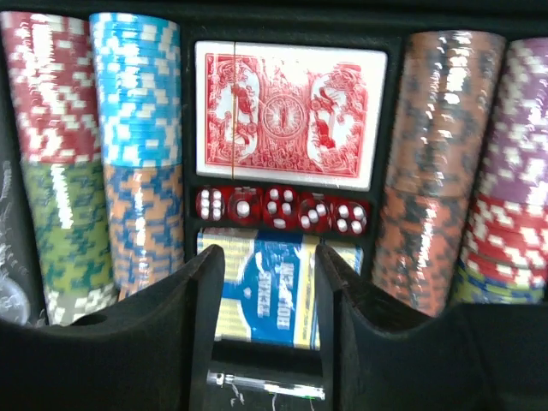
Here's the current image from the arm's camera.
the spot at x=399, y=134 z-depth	17 centimeters.
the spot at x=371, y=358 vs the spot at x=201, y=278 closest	The spot at x=371, y=358.
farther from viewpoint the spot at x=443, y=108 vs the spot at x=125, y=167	The spot at x=125, y=167.
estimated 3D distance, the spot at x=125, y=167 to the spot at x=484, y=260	18 centimeters.
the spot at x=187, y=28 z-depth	18 centimeters.
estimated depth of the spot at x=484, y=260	17 centimeters.
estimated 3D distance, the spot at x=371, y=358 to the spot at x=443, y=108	12 centimeters.
